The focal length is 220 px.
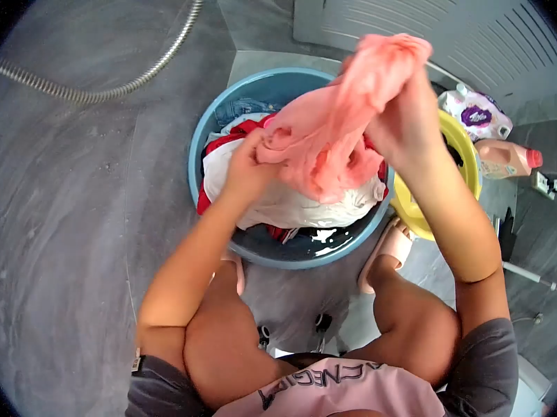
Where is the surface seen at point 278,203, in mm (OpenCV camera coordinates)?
(-1, -11, 435)

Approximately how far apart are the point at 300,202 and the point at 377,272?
0.334 meters

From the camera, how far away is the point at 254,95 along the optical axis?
0.435 m

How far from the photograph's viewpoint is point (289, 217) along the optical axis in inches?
17.69

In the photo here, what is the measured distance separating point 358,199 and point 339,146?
23.8 centimetres

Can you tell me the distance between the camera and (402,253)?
556 millimetres

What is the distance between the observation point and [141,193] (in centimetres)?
30.0

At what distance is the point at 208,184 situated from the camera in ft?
1.414

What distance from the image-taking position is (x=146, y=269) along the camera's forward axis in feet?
1.081

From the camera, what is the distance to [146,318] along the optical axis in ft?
0.764

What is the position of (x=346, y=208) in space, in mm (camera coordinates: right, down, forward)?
(140, -1, 427)

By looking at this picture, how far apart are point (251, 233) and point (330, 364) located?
31.6 cm

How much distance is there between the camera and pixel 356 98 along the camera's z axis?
12.4 centimetres

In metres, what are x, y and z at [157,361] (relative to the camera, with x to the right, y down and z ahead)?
(-0.144, 0.179, 0.174)

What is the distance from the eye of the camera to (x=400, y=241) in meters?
0.561
